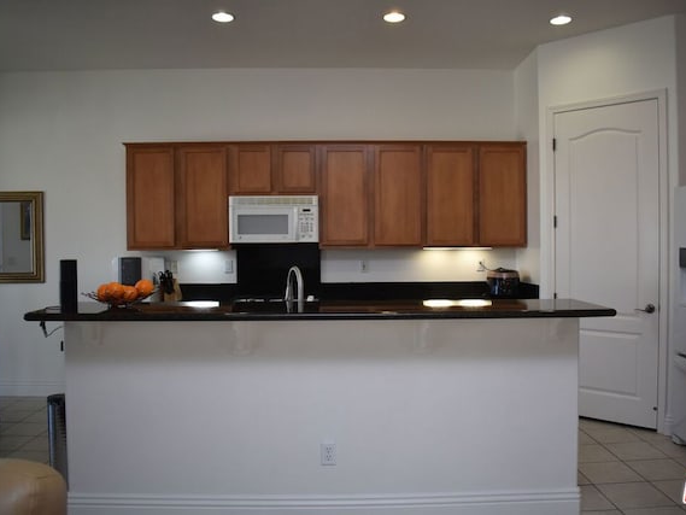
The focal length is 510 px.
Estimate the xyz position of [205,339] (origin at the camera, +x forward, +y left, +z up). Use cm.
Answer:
(243, 65, -39)

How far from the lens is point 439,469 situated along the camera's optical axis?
94.6 inches

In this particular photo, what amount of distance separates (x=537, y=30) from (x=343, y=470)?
334cm

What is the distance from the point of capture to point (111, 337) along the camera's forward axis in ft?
8.07

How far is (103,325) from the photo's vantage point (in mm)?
2445

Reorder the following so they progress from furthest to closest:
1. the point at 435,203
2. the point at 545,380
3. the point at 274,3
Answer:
the point at 435,203, the point at 274,3, the point at 545,380

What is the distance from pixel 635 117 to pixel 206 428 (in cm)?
349

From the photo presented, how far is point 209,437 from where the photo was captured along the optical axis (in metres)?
2.43

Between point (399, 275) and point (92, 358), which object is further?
point (399, 275)

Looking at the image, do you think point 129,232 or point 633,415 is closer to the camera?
point 633,415

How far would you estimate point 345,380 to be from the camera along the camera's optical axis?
2405 millimetres

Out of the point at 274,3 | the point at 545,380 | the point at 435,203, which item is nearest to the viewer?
the point at 545,380

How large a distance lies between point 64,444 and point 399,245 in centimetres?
276

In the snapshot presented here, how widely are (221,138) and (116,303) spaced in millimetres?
2614

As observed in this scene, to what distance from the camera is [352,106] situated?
15.3 ft

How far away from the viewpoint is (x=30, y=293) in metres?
4.75

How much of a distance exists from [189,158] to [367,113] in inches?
63.7

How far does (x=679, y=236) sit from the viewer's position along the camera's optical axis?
3254 mm

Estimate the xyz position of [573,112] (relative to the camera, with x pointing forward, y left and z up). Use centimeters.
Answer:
(388, -177, 111)

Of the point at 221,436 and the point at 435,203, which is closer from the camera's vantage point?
the point at 221,436

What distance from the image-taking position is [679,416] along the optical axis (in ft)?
10.8

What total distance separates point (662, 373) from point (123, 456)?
3.45 metres

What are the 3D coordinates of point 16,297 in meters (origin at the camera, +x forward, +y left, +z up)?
(4.76, 2.99, -0.36)
